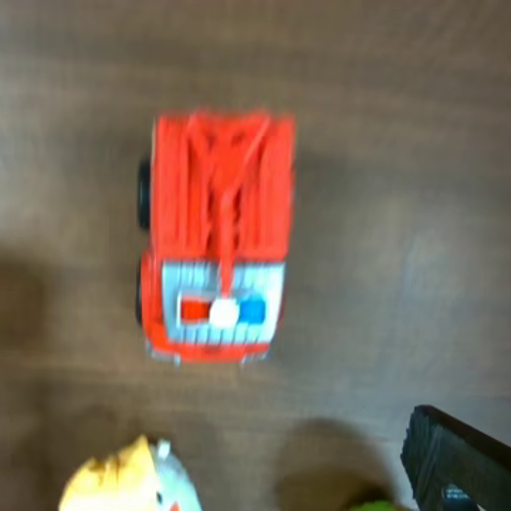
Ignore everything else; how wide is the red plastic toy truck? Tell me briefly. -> Approximately 4.6 centimeters.
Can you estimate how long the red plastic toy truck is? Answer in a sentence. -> I'd say 8.7 centimeters.
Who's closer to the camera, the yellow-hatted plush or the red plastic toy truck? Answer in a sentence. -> That's the red plastic toy truck.
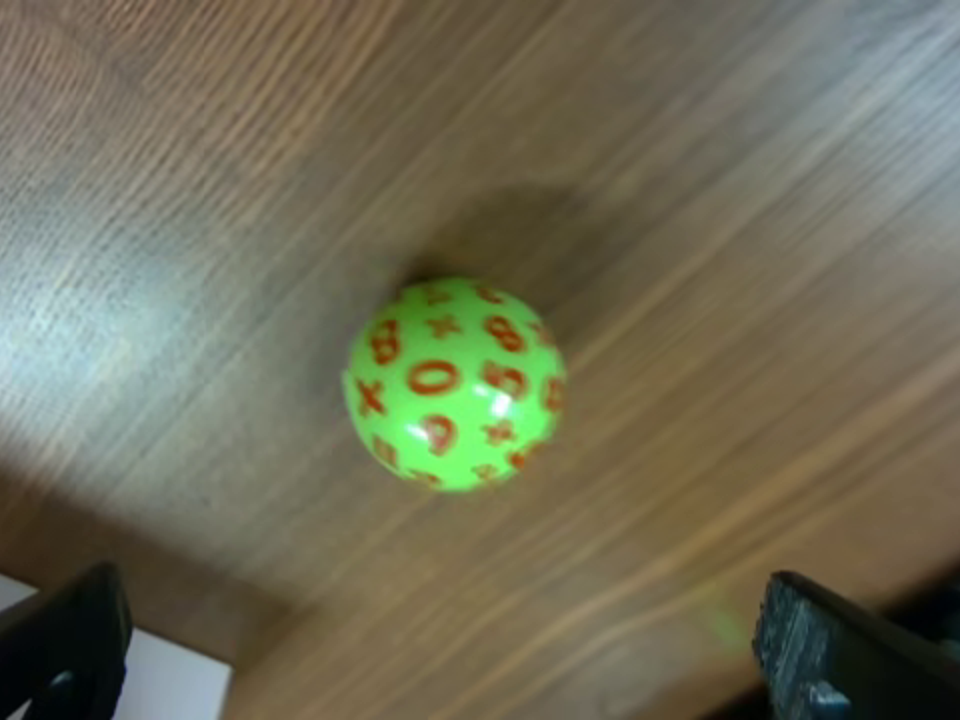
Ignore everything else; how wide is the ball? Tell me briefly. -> Approximately 6.1 centimeters.
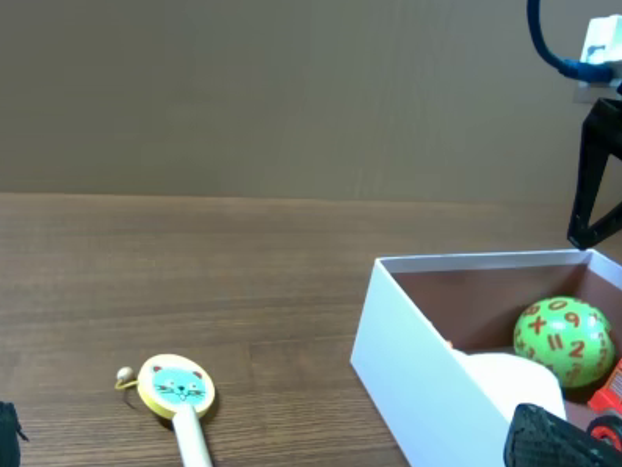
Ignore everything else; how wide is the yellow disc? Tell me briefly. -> Approximately 5.0 centimeters.
